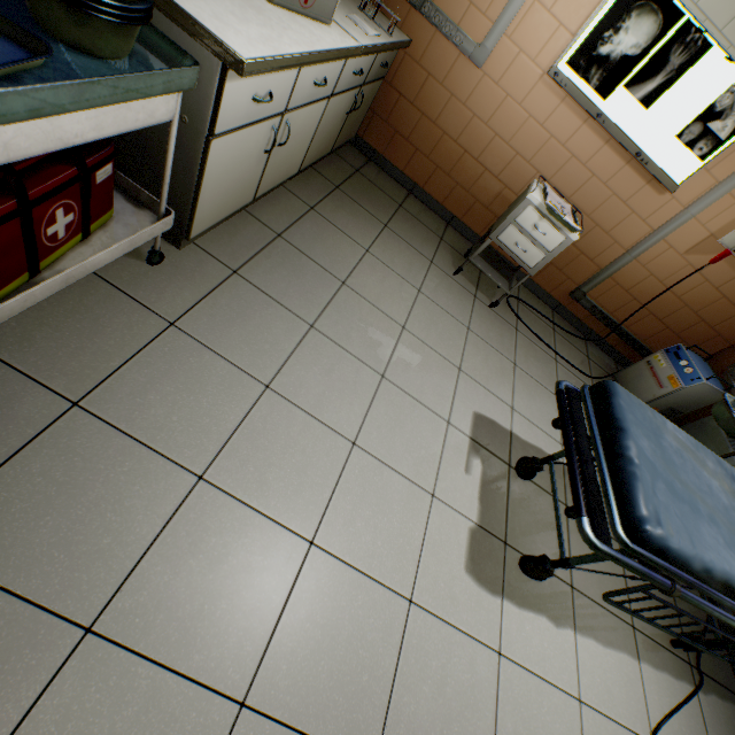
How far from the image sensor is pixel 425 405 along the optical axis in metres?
2.21

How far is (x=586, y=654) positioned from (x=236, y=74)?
9.89 ft

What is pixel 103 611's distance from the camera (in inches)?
42.0

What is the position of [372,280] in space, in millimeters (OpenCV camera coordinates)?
(37, -615, 2607)

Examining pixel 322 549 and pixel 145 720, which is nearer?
pixel 145 720

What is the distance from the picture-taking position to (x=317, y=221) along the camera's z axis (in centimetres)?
264

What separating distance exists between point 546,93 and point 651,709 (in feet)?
13.4

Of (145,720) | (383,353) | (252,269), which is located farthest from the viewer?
(383,353)

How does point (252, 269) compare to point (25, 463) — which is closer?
point (25, 463)

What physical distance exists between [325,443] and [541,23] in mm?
3375

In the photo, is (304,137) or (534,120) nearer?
(304,137)

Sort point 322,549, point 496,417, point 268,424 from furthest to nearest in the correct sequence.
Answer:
1. point 496,417
2. point 268,424
3. point 322,549

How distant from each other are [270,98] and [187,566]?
1884 millimetres

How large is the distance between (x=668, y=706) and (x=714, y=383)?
255 cm

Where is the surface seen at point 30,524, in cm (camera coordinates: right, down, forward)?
(-99, 46, 108)

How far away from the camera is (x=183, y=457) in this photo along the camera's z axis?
4.54ft

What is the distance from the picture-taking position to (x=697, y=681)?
2.18m

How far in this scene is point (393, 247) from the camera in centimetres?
300

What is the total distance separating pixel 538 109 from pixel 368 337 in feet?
8.17

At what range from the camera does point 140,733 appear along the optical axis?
98 centimetres

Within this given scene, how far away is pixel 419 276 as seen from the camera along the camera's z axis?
117 inches

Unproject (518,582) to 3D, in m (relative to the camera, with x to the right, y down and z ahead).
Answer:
(0.77, 1.10, 1.88)

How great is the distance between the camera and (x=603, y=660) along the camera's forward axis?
1.90 meters
